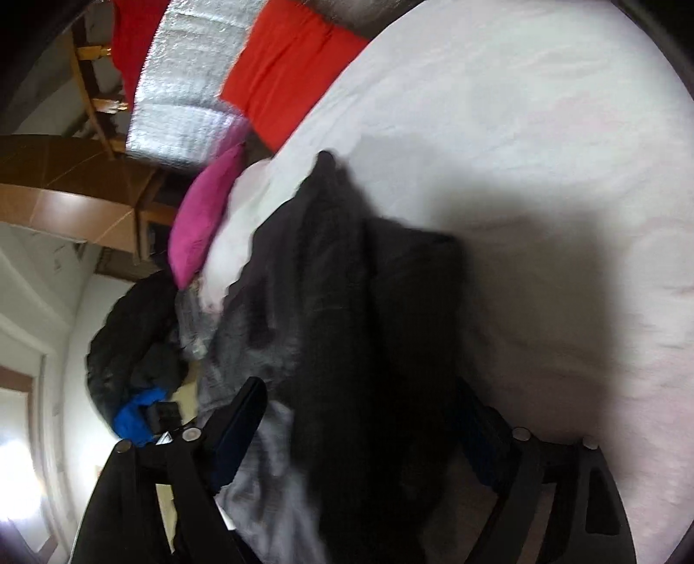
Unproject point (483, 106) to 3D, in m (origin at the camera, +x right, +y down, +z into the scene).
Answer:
(0.078, -0.116, 0.110)

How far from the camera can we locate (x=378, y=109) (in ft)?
0.65

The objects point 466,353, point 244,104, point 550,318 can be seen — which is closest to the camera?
point 550,318

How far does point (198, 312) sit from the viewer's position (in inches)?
32.16

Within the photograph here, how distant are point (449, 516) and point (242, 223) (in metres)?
0.61

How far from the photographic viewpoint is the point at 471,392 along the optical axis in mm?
89

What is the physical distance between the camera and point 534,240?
0.282ft

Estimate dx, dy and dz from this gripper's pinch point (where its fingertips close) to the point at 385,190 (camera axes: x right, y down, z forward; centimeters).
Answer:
(2.3, -11.6, 4.3)

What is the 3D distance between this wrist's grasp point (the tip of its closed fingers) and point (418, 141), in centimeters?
15.4

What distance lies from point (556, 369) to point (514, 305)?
31 millimetres

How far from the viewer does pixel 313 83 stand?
427 millimetres

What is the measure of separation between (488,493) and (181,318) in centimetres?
95.7

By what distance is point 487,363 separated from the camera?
0.311ft

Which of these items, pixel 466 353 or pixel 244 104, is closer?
pixel 466 353

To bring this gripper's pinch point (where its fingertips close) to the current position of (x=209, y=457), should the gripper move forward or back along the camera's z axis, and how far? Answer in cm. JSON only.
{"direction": "back", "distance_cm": 6.8}

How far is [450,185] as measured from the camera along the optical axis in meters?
0.13

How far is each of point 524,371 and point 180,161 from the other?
120.3 centimetres

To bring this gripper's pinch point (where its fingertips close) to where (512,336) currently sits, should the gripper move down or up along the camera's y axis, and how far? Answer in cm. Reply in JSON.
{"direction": "up", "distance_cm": 2.4}

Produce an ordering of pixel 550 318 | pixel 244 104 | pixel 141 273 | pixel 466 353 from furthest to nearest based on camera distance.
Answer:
pixel 141 273, pixel 244 104, pixel 466 353, pixel 550 318

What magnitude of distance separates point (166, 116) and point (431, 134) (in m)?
1.00

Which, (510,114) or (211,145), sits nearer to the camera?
(510,114)

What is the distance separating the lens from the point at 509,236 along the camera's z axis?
0.314 ft

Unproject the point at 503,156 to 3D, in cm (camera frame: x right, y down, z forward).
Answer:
(7.5, -7.3, 10.0)

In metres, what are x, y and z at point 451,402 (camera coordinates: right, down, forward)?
(0.039, 0.038, 0.094)

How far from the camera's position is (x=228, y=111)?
657mm

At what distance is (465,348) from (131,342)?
39.52 inches

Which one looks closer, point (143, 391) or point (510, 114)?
point (510, 114)
